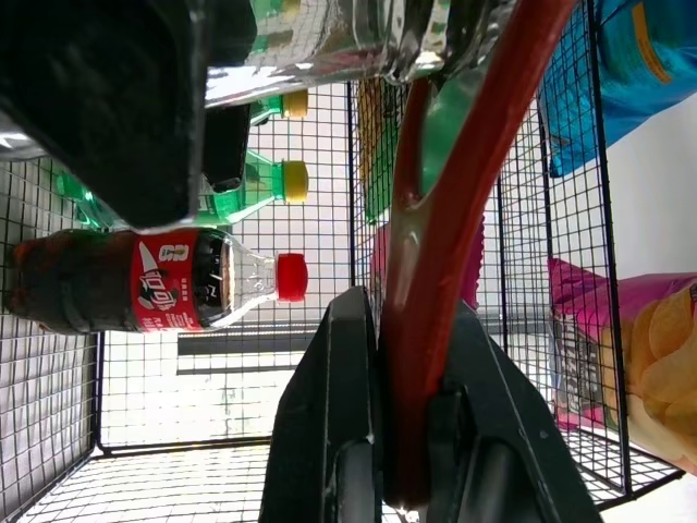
Input: What is the real-world size of the red cap at its longest in centimetres?
Output: 2.8 centimeters
Input: Need depth of the red cap from the camera. [centimetres]
Output: 24.3 centimeters
Input: Determine whether the red cap is narrower than 3 centimeters. Return a boolean.
Output: true
Input: Distance between the bottle at (83,282) and the red cap at (291,267) please
[centimetres]
Output: 10.7 centimeters
Input: i need the depth for the bottle at (83,282)
[centimetres]
Output: 21.7 centimeters
